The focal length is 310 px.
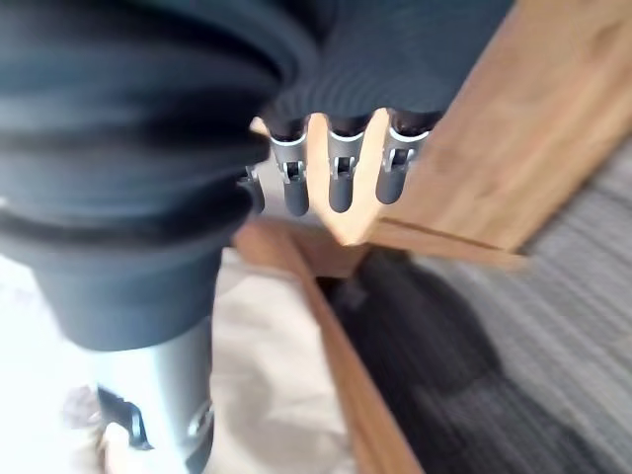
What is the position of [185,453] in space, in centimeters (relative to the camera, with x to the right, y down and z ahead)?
(-3.8, 6.5, 10.1)

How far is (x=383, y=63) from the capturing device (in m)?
0.073

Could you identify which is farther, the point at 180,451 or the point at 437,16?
the point at 180,451

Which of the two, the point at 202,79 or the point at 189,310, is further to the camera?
the point at 189,310

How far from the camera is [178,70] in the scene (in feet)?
0.147

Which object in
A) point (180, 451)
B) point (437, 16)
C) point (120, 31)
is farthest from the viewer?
point (180, 451)

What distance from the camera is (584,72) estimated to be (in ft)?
0.743

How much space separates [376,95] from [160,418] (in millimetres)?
105

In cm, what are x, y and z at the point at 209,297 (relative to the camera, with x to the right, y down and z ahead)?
(-2.3, 1.1, 7.7)

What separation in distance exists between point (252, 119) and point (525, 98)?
0.256 meters

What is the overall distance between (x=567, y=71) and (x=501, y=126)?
5.3cm

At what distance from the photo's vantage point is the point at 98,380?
0.259ft

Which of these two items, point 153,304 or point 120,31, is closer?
point 120,31

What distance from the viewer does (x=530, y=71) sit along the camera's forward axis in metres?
0.212

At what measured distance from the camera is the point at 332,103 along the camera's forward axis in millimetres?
80

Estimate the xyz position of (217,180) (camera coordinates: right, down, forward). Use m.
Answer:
(-0.016, -0.014, 0.060)

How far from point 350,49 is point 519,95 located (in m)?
0.228

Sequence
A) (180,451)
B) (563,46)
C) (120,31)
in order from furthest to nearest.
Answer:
(563,46) > (180,451) > (120,31)

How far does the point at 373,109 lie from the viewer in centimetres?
8.5

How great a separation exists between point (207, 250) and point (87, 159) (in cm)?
2.6

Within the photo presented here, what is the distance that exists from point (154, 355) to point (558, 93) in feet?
1.028

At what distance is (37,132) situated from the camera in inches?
1.72

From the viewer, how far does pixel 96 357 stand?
74 millimetres
